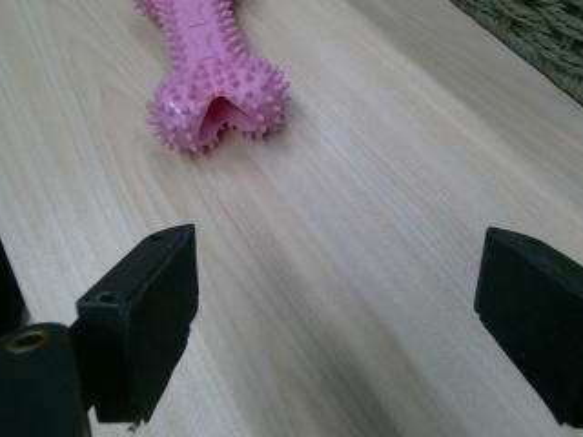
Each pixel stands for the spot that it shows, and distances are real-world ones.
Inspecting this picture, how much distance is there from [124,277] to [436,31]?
0.629 feet

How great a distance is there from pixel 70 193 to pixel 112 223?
0.026m

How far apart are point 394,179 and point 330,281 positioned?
0.168 feet

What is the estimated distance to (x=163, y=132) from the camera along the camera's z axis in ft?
0.522

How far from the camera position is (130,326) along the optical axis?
0.064m

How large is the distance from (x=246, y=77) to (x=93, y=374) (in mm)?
120

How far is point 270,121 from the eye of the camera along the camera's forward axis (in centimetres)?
16.5

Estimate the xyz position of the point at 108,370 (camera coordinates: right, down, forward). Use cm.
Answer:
(-3.0, 2.5, 6.6)

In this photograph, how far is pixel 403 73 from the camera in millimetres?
187

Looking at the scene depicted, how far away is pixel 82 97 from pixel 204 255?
0.109 meters

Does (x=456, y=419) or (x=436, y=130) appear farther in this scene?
(x=436, y=130)

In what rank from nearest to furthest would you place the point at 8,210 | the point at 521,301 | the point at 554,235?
the point at 521,301
the point at 554,235
the point at 8,210

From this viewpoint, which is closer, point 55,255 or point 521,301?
point 521,301

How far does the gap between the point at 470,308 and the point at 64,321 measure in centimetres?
15.1

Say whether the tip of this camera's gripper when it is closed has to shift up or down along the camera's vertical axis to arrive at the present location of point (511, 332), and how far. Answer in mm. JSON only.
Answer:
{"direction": "down", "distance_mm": 18}

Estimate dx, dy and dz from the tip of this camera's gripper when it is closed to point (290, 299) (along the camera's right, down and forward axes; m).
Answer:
(-0.011, 0.024, 0.036)

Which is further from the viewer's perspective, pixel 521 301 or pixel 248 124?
pixel 248 124

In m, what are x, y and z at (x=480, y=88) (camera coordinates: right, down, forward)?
(0.087, -0.060, 0.180)

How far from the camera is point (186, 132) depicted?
0.157 metres

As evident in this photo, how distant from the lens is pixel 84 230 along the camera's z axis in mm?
166

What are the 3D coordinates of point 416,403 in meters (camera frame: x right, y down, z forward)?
(0.042, 0.062, 0.131)

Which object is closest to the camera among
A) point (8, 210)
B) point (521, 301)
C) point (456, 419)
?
point (521, 301)

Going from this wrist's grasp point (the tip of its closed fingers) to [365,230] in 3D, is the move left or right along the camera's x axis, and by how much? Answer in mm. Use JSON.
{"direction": "right", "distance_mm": 19}

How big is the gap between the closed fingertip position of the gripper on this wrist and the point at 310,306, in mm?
43

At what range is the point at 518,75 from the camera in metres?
0.181

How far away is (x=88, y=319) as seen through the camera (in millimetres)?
64

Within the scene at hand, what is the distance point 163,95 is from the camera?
15.7 cm
